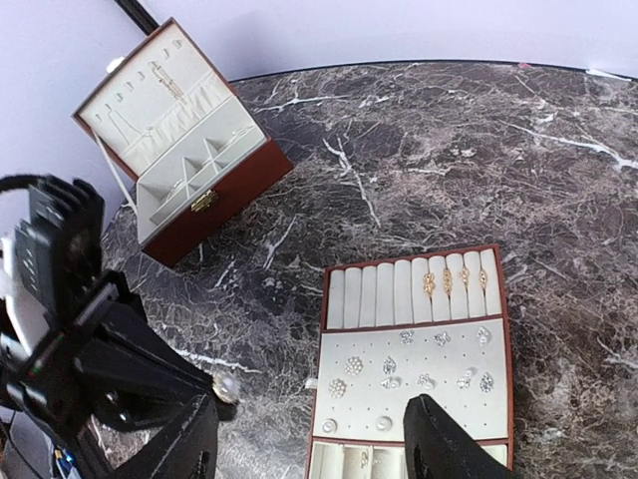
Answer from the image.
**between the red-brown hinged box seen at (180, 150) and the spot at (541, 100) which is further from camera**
the red-brown hinged box seen at (180, 150)

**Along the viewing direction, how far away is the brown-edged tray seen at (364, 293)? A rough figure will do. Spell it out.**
twenty-nine centimetres

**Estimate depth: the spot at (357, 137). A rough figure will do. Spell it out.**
forty-two centimetres

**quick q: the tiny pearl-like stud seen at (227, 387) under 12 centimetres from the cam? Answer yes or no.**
no

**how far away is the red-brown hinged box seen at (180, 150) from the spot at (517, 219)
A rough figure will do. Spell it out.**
forty-nine centimetres

